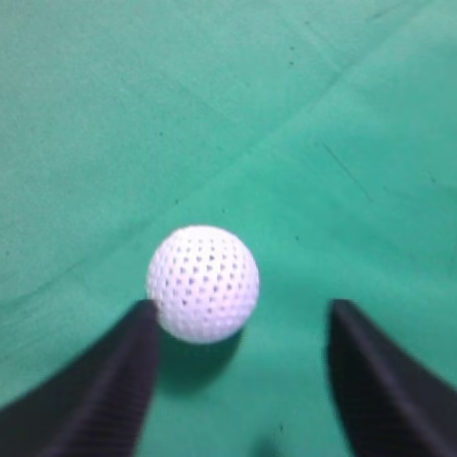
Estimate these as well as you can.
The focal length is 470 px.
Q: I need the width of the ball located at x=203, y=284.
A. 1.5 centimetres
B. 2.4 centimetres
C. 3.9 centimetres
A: C.
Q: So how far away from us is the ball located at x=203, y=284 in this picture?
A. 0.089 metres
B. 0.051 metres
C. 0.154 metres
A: C.
